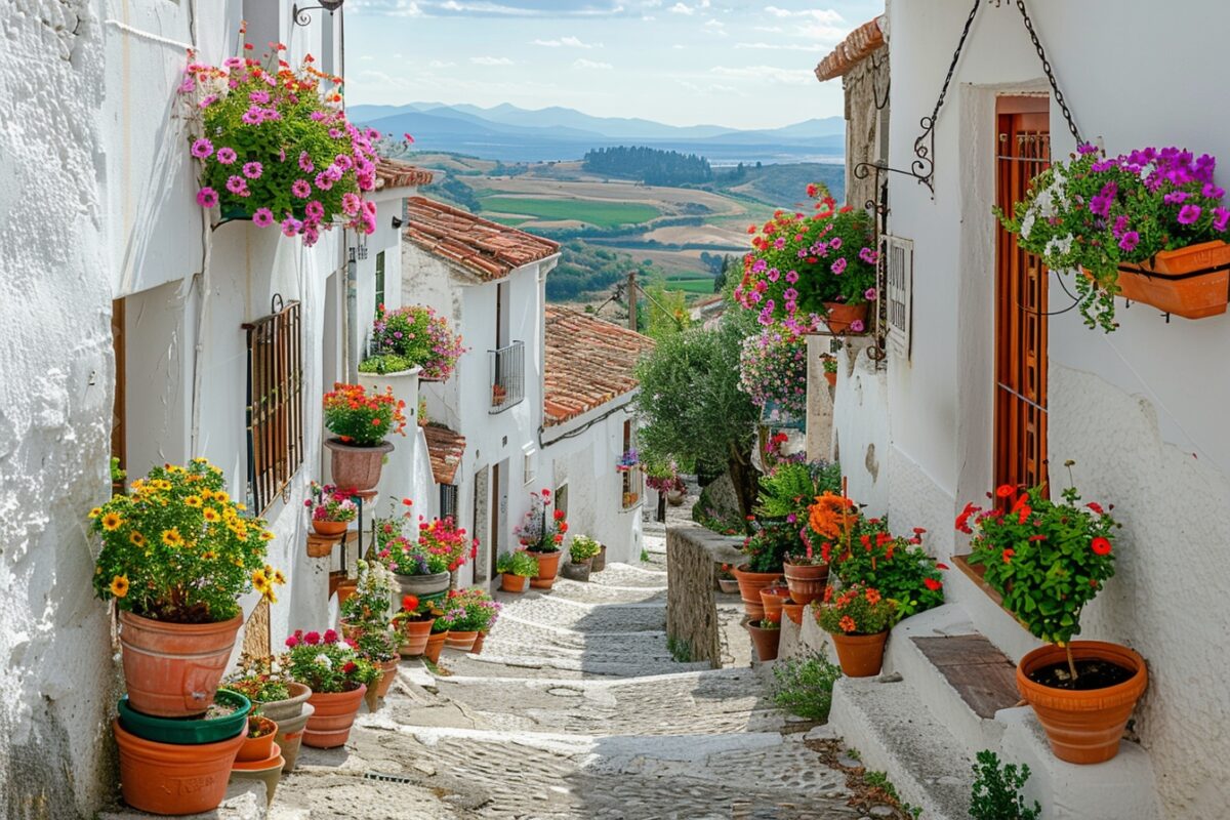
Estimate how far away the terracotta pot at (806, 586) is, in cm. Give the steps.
Endpoints: (784, 574), (828, 574)
Physical size ≈ 30.4 cm
Size in the image = 828 − 784 = 44 px
Focal length ≈ 1420 px
Depth = focal length × physical size / size in the image = 1420 × 30.4 / 44 = 981.1 cm
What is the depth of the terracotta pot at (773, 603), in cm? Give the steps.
Endpoints: (774, 586), (774, 623)
Physical size ≈ 28.4 cm
Size in the image = 623 − 586 = 37 px
Depth = focal length × physical size / size in the image = 1420 × 28.4 / 37 = 1089.9 cm
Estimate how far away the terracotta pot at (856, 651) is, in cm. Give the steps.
Endpoints: (831, 636), (887, 636)
Physical size ≈ 32.1 cm
Size in the image = 887 − 831 = 56 px
Depth = focal length × physical size / size in the image = 1420 × 32.1 / 56 = 814.0 cm
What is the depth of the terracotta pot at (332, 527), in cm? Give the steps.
Endpoints: (312, 527), (348, 529)
Physical size ≈ 24.4 cm
Size in the image = √((348 − 312)² + (529 − 527)²) = 36 px
Depth = focal length × physical size / size in the image = 1420 × 24.4 / 36 = 962.4 cm
